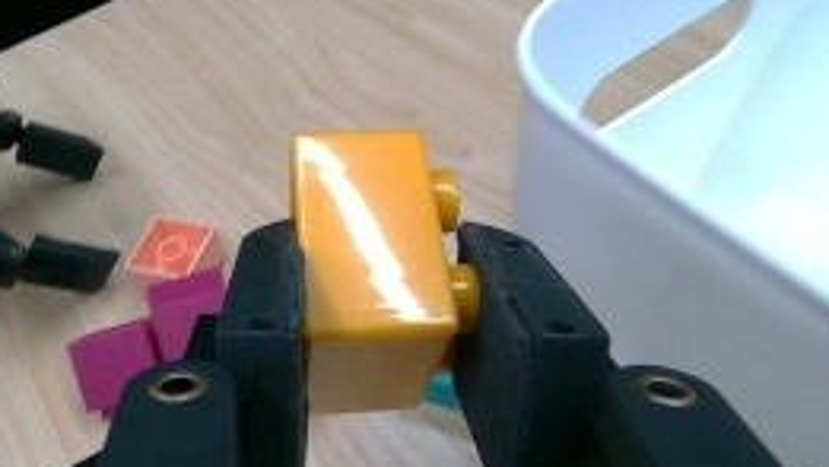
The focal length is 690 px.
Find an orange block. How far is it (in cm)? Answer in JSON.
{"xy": [370, 265], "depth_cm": 9.9}
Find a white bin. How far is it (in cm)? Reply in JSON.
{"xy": [798, 128], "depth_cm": 27.6}
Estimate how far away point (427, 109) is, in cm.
38.0
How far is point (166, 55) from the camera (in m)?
0.45
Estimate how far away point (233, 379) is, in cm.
7.4
